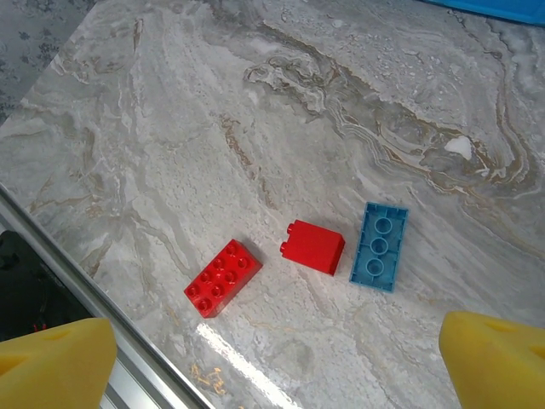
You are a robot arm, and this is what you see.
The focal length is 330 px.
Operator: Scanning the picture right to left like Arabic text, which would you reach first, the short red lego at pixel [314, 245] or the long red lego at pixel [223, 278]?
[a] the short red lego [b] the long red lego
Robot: [a]
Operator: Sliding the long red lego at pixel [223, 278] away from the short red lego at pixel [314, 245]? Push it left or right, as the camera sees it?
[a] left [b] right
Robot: [a]
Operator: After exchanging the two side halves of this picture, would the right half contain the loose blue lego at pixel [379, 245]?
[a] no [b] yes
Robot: [a]
